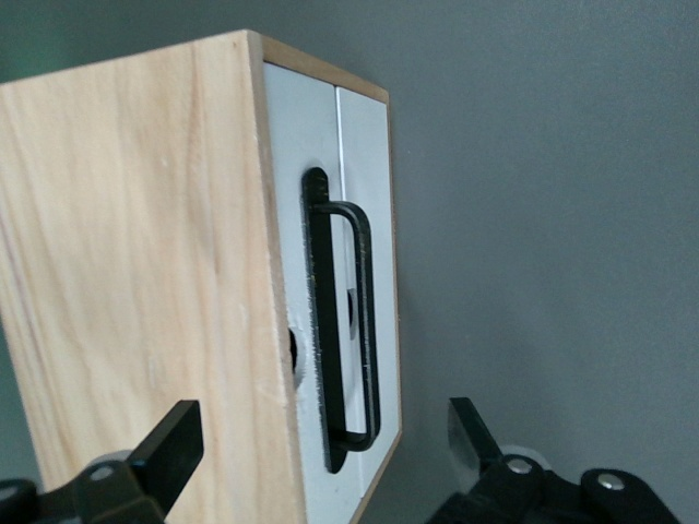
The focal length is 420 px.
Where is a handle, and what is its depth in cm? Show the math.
Position in the image: (343, 441)
Endpoints: (317, 320), (374, 317)
Apparent span = √((374 - 317)² + (320 - 317)²) = 57 px
Actual span ≈ 3.7 cm
Depth = focal length × actual span / apparent span = 420 × 3.7 / 57 = 27.3 cm
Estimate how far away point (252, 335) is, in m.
0.230
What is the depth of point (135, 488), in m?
0.097
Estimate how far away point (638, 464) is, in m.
0.370
